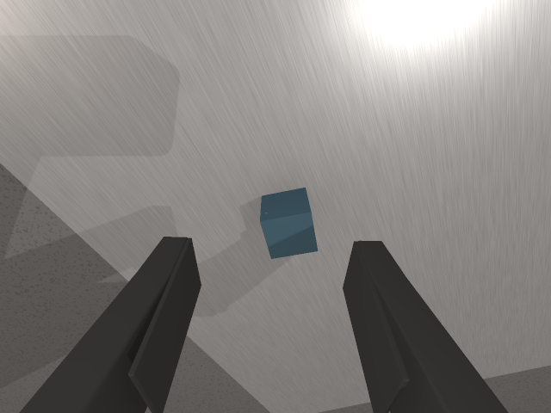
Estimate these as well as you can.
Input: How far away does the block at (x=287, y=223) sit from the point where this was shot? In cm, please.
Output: It's about 10 centimetres away.
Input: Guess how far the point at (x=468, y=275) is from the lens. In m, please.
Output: The camera is 0.15 metres from the point at (x=468, y=275).
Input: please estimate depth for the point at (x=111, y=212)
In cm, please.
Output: I'd estimate 13 centimetres.
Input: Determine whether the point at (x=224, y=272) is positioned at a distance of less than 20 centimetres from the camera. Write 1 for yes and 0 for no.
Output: 1
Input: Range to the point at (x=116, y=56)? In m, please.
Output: About 0.09 metres from the camera.
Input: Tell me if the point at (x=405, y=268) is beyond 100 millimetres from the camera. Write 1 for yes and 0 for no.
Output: 1
